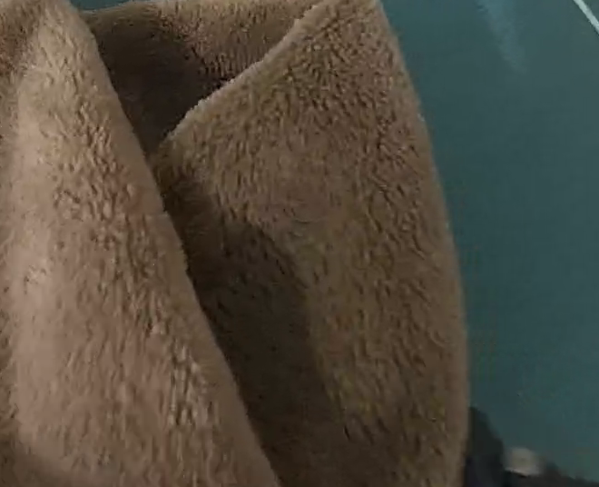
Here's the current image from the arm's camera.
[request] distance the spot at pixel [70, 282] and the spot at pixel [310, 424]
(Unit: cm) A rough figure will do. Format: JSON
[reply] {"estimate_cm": 5}
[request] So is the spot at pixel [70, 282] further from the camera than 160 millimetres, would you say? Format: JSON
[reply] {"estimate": false}
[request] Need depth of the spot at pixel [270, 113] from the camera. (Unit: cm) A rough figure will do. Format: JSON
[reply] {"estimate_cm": 11}
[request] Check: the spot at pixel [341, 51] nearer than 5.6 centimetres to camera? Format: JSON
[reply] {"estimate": false}
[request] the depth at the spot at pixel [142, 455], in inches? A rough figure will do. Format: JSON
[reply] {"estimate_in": 3}
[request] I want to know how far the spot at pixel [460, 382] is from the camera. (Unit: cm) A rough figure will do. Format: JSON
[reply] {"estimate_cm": 10}
